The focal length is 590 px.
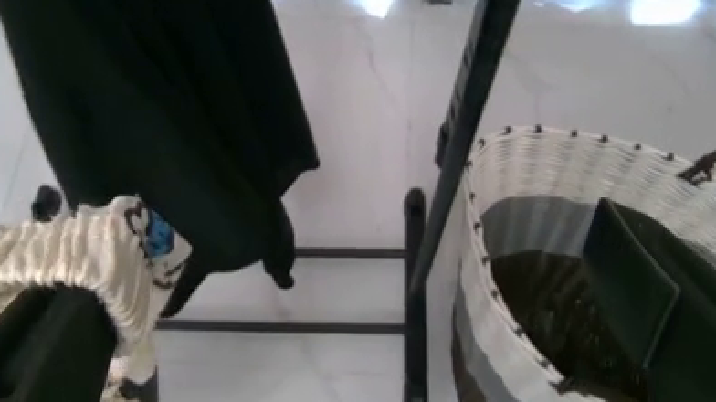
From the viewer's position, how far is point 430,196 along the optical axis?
117.0 cm

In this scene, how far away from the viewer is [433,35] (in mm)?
1343

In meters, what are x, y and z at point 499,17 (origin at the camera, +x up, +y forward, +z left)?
(0.140, 0.466, -0.108)

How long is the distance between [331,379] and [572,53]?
34.61 inches

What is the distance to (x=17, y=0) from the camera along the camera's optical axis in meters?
0.320

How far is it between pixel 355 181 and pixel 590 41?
2.072ft

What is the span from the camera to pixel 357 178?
1.191 m

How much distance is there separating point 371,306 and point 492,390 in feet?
1.153

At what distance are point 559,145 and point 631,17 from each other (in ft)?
2.700

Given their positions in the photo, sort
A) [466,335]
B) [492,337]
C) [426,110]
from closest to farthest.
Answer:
[492,337], [466,335], [426,110]

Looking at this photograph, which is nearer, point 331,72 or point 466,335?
point 466,335

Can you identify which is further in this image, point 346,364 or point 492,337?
point 346,364

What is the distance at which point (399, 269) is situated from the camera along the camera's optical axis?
3.638ft

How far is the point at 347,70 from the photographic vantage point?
1309mm

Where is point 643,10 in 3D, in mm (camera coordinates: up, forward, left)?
(428, 1384, -641)

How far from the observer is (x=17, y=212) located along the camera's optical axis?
45.26 inches

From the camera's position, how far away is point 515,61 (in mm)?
1332

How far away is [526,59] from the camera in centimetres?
133.3

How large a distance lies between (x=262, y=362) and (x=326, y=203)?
13.03 inches

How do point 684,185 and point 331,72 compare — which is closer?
point 684,185

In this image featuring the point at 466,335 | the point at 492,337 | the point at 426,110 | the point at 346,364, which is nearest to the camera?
the point at 492,337

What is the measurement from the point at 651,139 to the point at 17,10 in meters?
1.209

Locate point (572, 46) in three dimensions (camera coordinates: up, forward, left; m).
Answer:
(0.339, 1.349, -0.472)
